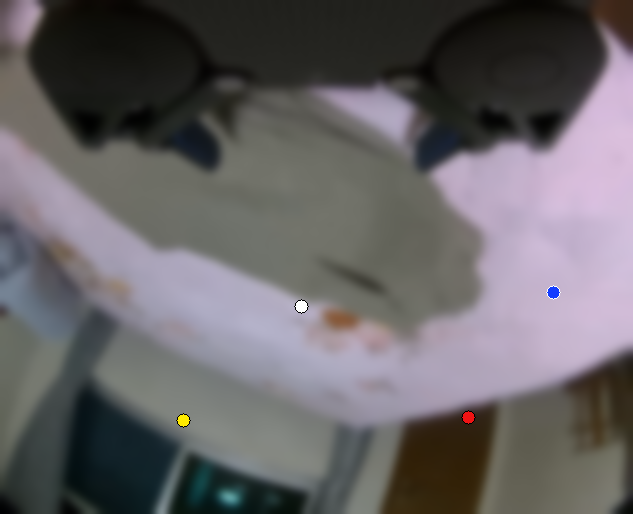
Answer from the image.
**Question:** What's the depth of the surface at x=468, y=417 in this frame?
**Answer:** 155.6 cm

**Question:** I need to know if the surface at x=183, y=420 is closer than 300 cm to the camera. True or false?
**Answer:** true

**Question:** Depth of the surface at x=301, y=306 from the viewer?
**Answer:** 37.8 cm

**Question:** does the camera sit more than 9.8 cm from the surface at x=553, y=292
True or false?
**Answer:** true

